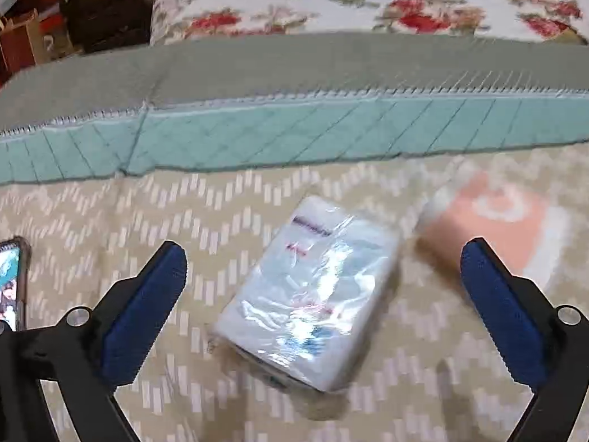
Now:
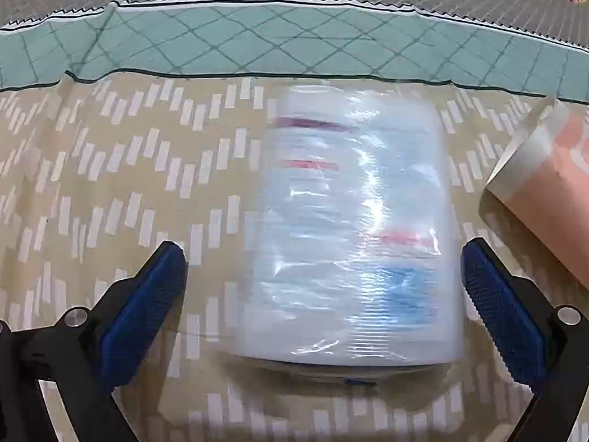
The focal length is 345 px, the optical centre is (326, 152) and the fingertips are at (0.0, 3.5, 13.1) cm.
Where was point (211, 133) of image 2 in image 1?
[227, 211]
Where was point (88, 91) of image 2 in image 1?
[137, 184]
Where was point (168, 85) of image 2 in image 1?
[195, 177]
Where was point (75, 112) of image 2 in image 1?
[129, 199]
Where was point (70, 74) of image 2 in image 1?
[121, 170]
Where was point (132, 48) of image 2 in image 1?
[165, 148]
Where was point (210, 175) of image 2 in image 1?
[228, 238]
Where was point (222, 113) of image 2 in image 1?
[233, 196]
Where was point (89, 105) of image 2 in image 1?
[140, 195]
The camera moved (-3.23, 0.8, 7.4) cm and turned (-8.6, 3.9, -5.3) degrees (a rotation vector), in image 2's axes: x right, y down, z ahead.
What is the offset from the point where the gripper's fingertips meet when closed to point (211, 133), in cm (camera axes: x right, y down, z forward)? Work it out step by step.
Same point in image 1: (227, 211)
Lens distortion: too large to triangulate
Depth ≈ 14.9 cm
Right of the camera ≈ -5.2 cm
Down from the camera ≈ -0.8 cm
Offset = (right, down, depth) − fingertips = (-5.2, -0.8, 14.9) − (0.0, 3.5, 13.1) = (-5.2, -4.3, 1.8) cm
Between the fingers? no
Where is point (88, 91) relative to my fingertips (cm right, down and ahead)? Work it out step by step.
Same point in image 1: (137, 184)
Lens distortion: too large to triangulate
Depth ≈ 15.4 cm
Right of the camera ≈ -13.0 cm
Down from the camera ≈ -3.3 cm
Offset = (right, down, depth) − fingertips = (-13.0, -3.3, 15.4) − (0.0, 3.5, 13.1) = (-13.0, -6.8, 2.3) cm
Between the fingers? no
